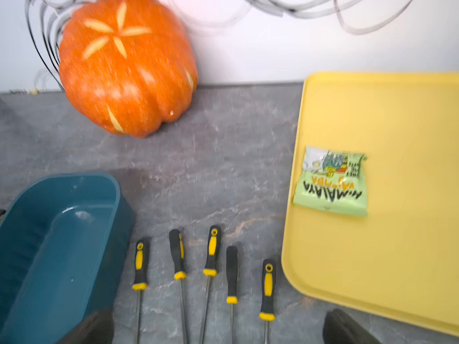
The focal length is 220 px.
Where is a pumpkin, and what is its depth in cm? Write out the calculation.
Position in the image: (128, 72)
Edge pixels: (64, 88), (189, 44)
Apparent span = √((189 − 64)² + (88 − 44)²) = 133 px
Real span ≈ 20.9 cm
Depth = focal length × real span / apparent span = 220 × 20.9 / 133 = 34.6 cm
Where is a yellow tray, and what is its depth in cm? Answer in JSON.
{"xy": [438, 264], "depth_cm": 24.3}
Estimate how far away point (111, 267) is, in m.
0.270
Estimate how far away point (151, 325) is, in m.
0.268
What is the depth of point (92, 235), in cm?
33.8
